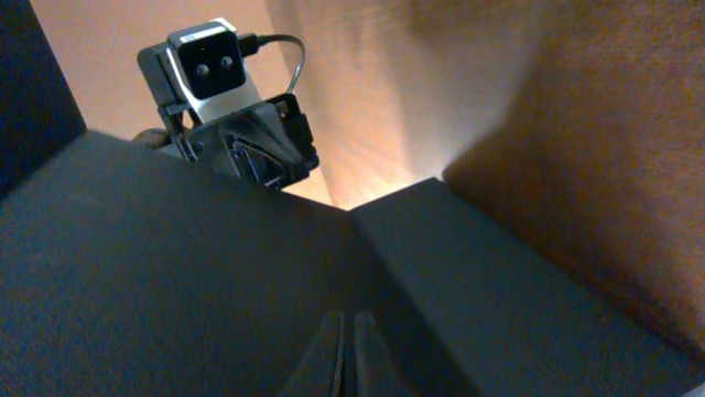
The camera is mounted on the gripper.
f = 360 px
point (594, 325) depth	16.3 cm
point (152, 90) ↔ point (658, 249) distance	37.4 cm
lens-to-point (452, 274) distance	20.4 cm
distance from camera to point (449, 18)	21.0 cm
